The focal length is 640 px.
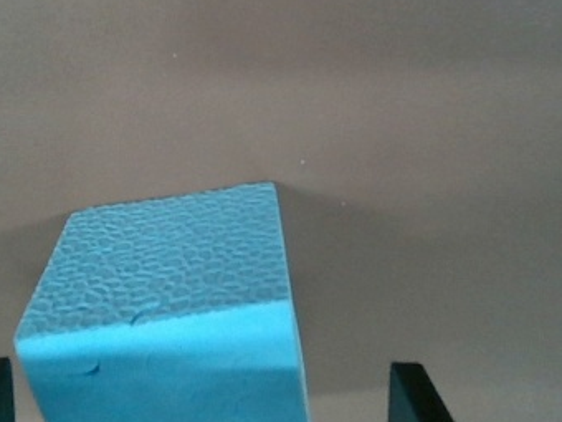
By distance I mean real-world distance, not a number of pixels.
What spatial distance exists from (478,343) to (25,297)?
0.14 metres

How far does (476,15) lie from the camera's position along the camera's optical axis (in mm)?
164

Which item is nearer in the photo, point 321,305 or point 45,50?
point 45,50

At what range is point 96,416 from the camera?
140 mm

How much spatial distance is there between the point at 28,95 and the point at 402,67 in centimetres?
10.0

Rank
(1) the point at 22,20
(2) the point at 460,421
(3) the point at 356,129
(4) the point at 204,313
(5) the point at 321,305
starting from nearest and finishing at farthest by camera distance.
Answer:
(4) the point at 204,313
(1) the point at 22,20
(3) the point at 356,129
(5) the point at 321,305
(2) the point at 460,421

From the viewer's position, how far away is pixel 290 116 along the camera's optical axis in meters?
0.17

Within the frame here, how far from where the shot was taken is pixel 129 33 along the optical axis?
0.16 m

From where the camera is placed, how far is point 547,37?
0.553 ft

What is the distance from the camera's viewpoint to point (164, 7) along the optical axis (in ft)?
0.51

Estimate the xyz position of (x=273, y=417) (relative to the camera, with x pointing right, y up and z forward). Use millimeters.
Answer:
(-2, -44, 144)

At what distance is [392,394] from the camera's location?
0.488 ft

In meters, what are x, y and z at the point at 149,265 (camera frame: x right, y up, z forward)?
(-0.031, -0.013, 0.152)

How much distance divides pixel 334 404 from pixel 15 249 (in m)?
0.11

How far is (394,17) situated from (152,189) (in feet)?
0.27

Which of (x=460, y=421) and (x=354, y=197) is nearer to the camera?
(x=354, y=197)

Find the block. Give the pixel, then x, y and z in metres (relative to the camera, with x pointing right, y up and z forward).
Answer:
(171, 381), at (-0.023, -0.035, 0.137)

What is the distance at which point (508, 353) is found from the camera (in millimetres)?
215
